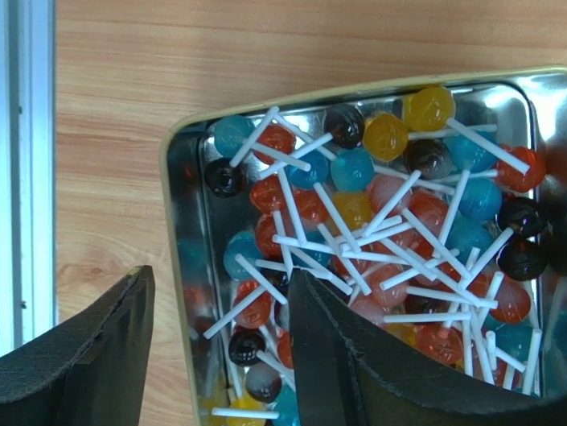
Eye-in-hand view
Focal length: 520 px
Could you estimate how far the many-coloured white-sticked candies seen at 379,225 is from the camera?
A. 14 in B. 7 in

B.

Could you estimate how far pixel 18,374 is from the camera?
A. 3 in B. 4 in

A.

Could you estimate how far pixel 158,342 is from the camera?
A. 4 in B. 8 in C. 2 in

B.

